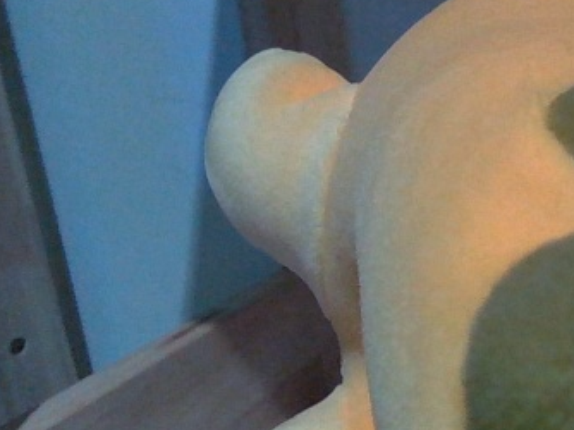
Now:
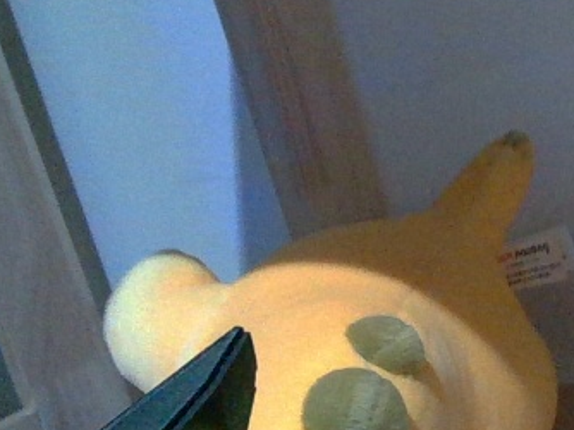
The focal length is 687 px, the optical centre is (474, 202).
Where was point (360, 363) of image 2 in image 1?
moved
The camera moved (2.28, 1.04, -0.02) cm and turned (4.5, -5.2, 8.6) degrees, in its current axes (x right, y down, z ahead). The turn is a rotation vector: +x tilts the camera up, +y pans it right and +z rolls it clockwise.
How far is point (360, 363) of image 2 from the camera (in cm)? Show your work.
In image 1: it moved, so can't triangulate
Estimated depth ≈ 17.5 cm
